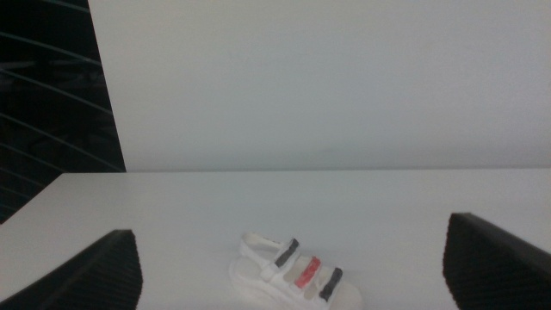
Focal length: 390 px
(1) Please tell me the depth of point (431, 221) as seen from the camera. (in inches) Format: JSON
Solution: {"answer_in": 18.6}
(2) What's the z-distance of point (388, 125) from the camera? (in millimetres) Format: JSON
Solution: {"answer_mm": 627}
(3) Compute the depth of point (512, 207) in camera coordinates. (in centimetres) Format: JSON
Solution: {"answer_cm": 50.8}
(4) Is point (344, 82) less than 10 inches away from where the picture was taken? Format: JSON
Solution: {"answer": false}
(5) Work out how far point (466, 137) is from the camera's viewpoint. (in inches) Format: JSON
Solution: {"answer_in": 24.9}
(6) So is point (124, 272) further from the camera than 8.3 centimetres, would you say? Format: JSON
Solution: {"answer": true}
